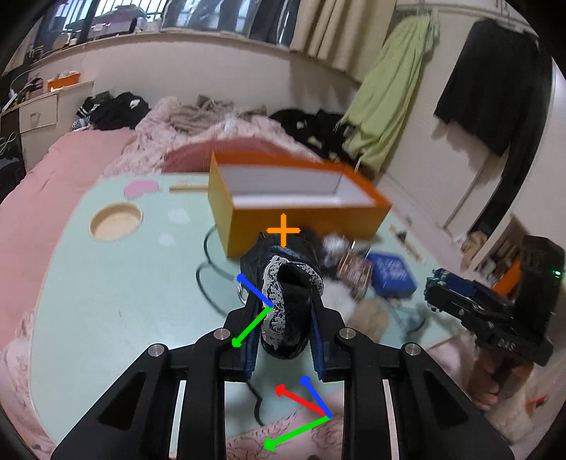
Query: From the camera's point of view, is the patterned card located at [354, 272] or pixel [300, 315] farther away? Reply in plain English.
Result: That's the patterned card located at [354, 272].
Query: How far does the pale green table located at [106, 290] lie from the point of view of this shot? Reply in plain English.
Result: Maybe 153 mm.
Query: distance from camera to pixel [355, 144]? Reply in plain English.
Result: Roughly 1105 mm.
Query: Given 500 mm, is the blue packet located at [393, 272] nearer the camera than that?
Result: yes
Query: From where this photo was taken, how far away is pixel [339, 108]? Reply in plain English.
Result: Roughly 1341 mm from the viewpoint.
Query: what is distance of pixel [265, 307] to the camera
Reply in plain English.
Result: It's 100 mm away.
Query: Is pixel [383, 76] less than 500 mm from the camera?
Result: no
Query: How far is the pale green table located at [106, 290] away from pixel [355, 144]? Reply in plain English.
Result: Around 1256 mm.
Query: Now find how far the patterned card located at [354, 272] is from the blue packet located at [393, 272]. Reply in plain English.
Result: Straight line: 62 mm.
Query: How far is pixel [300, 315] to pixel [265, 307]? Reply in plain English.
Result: Best guess: 17 mm.
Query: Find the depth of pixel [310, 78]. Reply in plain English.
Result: 1149 mm.
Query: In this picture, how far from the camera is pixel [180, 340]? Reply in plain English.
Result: That's 150 mm.
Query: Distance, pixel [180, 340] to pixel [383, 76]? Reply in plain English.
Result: They're about 1350 mm apart.
